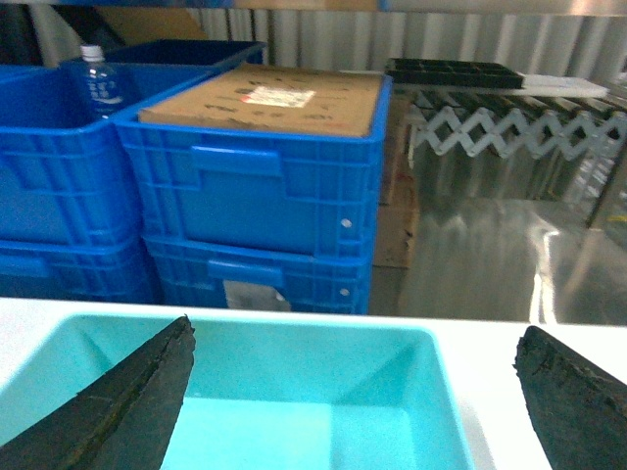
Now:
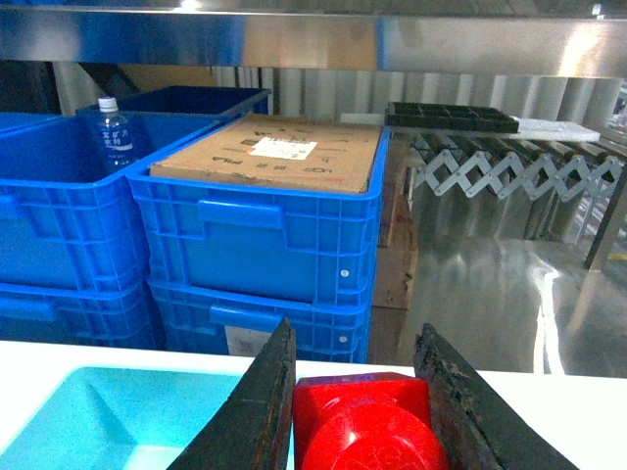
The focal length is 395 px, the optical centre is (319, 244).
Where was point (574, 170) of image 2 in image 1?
[579, 127]
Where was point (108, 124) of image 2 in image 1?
[93, 75]
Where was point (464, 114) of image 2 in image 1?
[468, 69]
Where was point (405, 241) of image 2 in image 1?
[405, 199]
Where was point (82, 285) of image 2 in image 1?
[75, 239]
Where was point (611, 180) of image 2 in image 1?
[616, 137]
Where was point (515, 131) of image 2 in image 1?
[520, 87]
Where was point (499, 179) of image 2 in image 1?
[502, 137]
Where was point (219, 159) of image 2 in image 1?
[213, 106]
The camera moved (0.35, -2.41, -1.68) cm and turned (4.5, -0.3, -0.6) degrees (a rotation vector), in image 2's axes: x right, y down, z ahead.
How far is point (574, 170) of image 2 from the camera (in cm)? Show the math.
In image 1: (579, 127)
Lens distortion: small
Corrected for the turn = (579, 127) rotated by (-4.5, 0.3, 0.6) degrees = (578, 162)
Disparity in y = 162 - 170 = -8 px, too small to triangulate
Depth by eye: about 131.7 cm
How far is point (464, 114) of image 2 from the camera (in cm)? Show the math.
In image 1: (468, 69)
Lens distortion: small
Corrected for the turn = (468, 69) rotated by (-4.5, 0.3, 0.6) degrees = (467, 106)
Disparity in y = 106 - 114 = -8 px, too small to triangulate
Depth by eye: about 148.5 cm
